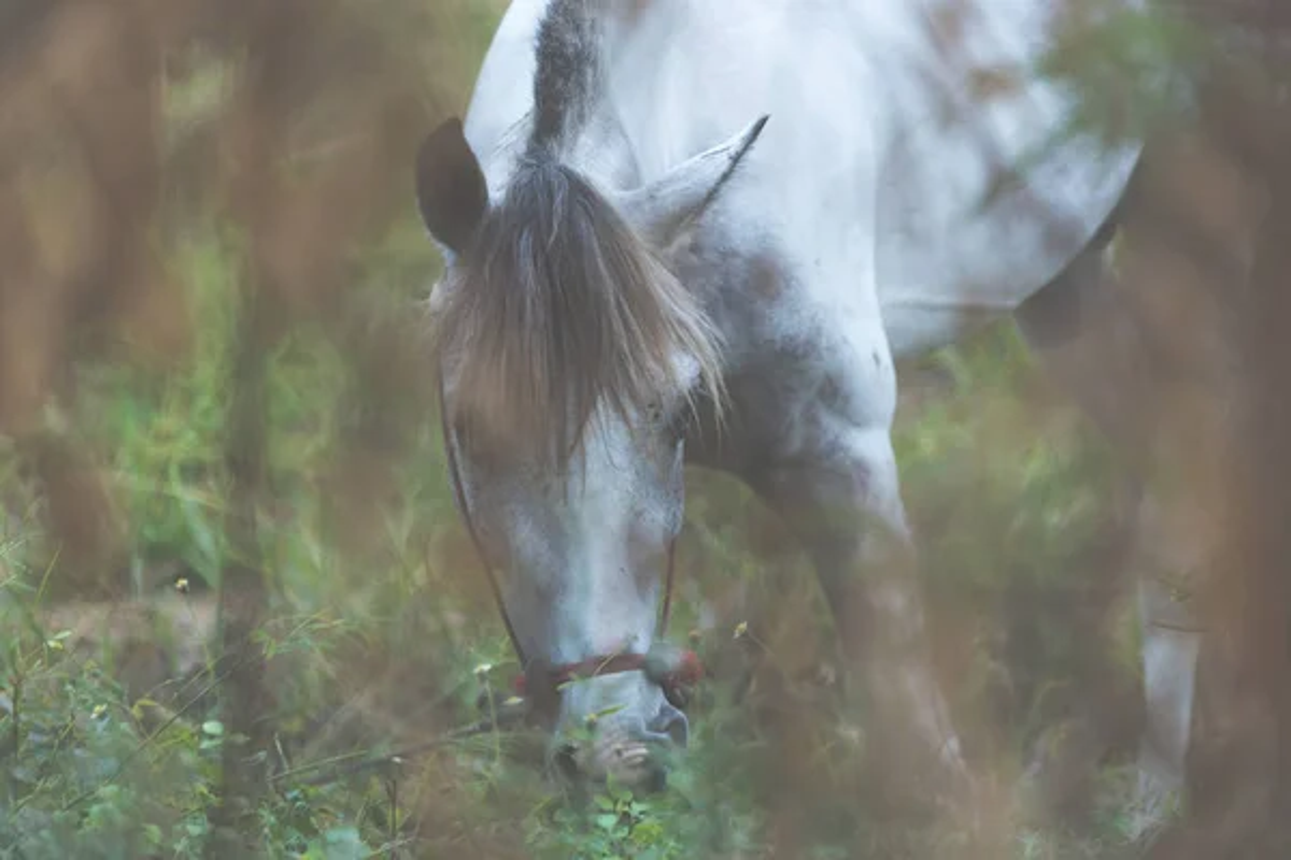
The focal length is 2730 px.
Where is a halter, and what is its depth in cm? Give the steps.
Location: (590, 667)
Edges: (440, 426), (681, 706)
Span in the image = √((681 − 440)² + (706 − 426)²) = 369 px
True span ≈ 31.0 cm
Distance = focal length × true span / span in the image = 2730 × 31.0 / 369 = 229.3 cm
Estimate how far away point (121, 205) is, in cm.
163.2
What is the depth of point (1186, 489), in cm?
139.2
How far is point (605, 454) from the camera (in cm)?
227.1
